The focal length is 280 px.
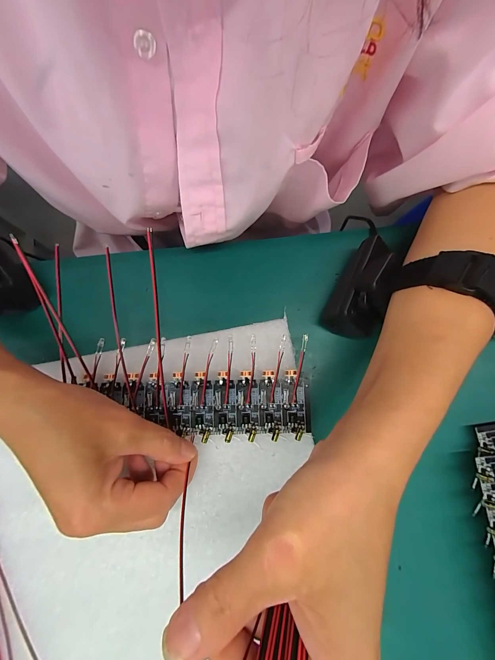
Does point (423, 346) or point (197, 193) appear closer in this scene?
point (423, 346)

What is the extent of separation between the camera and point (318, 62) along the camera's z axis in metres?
0.138

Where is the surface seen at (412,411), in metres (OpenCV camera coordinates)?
(0.069, 0.034, 0.118)

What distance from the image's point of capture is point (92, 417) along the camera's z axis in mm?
139

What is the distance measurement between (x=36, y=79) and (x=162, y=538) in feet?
0.892

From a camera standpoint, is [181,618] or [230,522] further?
[230,522]

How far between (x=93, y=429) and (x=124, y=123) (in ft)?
0.534

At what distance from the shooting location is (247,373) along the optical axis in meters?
0.196

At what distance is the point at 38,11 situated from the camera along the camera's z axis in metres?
0.126

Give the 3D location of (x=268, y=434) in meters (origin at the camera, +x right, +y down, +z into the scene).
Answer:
(0.015, 0.071, 0.194)

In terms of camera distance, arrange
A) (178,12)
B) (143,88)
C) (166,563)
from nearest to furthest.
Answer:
(178,12), (143,88), (166,563)

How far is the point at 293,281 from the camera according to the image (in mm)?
225

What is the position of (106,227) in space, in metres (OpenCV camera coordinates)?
(-0.117, -0.086, 0.235)

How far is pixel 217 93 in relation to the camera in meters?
0.151

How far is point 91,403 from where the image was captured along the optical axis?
0.145 metres

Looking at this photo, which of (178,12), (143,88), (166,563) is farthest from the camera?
(166,563)

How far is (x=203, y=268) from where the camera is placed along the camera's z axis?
0.225 meters

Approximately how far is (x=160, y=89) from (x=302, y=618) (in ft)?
0.822

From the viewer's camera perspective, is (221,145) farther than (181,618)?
Yes

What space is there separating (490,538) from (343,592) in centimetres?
15.3

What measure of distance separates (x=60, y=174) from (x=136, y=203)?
5.8cm

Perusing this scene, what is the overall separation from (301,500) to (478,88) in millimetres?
209

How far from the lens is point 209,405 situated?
19.6 cm
